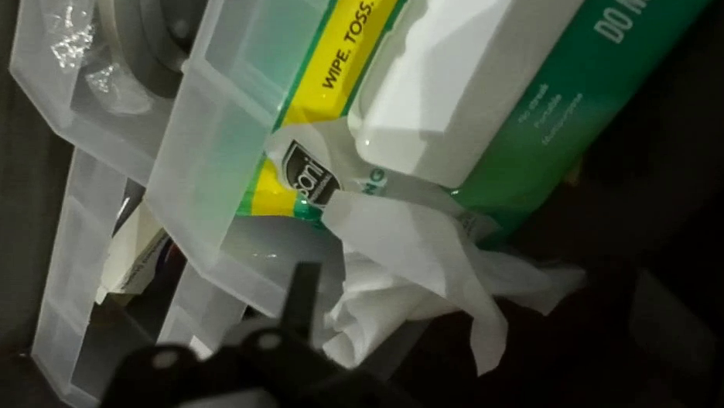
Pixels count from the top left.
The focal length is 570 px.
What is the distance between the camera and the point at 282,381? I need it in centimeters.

10.1 centimeters

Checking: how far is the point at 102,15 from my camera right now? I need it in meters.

0.246 meters

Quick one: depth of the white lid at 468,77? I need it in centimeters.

22.2 centimeters

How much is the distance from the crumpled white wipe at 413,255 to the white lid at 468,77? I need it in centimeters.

7.5 centimeters

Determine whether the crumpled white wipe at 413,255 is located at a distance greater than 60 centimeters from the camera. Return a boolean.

False

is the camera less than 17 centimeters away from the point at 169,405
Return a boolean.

True

